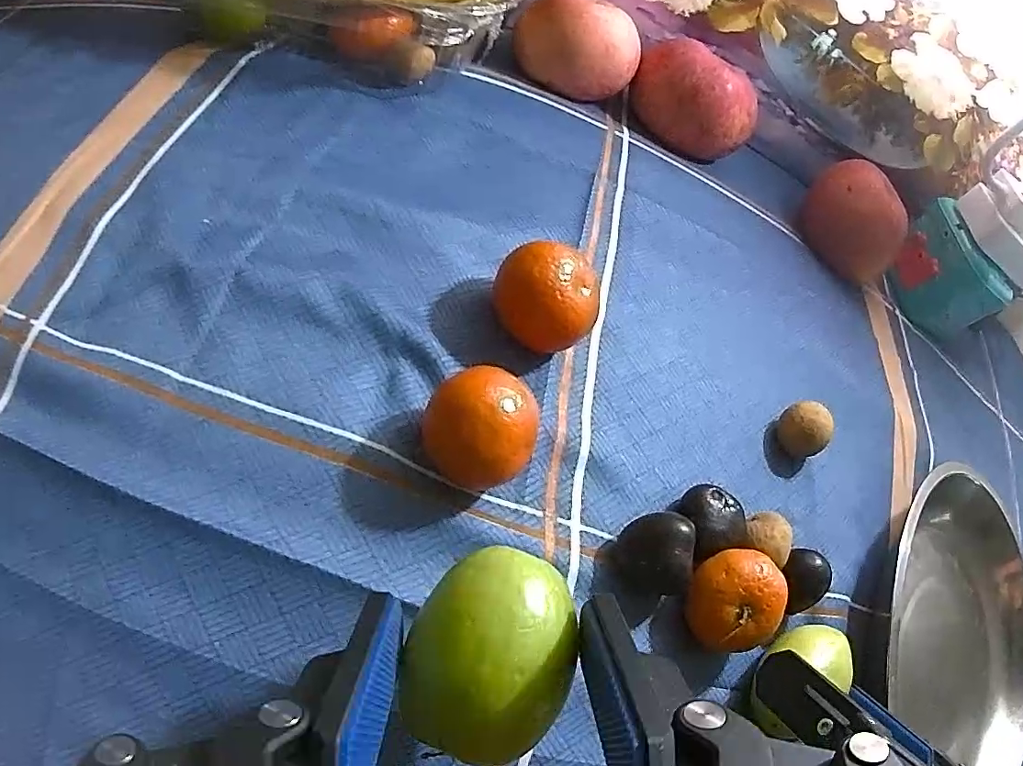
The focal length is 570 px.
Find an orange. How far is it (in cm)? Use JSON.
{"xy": [481, 420], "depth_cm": 15.4}
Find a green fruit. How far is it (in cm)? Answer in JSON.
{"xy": [486, 669], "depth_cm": 10.1}
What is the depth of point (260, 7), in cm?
19.5
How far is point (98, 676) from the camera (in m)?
0.123
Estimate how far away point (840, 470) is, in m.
0.234
